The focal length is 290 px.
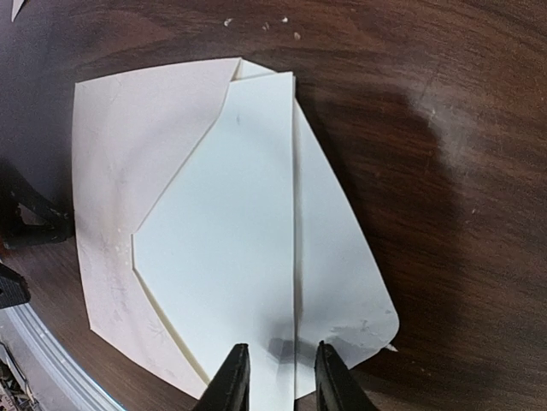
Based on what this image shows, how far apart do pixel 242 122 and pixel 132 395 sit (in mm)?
209

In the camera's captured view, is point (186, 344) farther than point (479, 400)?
Yes

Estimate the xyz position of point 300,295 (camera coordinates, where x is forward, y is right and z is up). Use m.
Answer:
(0.091, 0.007, -0.030)

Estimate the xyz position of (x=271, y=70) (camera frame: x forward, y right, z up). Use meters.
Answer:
(0.085, -0.002, 0.042)

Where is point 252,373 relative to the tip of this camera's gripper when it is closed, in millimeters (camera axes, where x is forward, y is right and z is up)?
(15, -12, -16)

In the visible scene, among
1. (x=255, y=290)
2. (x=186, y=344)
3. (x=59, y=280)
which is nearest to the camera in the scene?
(x=255, y=290)

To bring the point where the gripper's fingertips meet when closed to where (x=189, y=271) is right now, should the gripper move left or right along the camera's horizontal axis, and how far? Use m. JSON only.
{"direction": "left", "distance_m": 0.037}

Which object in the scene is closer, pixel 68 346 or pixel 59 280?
pixel 59 280

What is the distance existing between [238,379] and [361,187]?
0.212ft

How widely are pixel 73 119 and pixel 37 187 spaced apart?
83mm

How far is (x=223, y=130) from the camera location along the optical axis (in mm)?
92

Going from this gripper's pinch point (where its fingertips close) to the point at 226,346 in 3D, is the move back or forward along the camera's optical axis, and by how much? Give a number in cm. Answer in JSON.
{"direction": "forward", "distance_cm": 1.7}

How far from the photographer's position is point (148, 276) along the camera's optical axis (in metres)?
0.12

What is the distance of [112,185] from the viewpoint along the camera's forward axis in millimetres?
123

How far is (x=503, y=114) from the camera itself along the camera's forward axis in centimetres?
6.1

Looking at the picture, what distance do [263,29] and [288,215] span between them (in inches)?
2.41

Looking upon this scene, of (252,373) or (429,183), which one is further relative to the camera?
(252,373)

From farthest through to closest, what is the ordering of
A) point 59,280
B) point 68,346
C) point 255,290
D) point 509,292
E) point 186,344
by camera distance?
point 68,346 → point 59,280 → point 186,344 → point 255,290 → point 509,292

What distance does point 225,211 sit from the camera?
9.7 centimetres

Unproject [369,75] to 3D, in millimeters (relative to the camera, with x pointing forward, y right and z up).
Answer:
(75, 26, 36)

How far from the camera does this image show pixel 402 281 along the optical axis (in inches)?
3.17

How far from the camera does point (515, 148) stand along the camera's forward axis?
6.1 cm

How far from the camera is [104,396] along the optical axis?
0.19 m

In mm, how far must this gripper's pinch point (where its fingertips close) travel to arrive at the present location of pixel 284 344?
6

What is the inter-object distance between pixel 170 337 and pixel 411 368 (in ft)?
0.35

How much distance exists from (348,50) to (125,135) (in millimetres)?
98

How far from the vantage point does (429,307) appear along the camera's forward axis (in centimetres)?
7.8
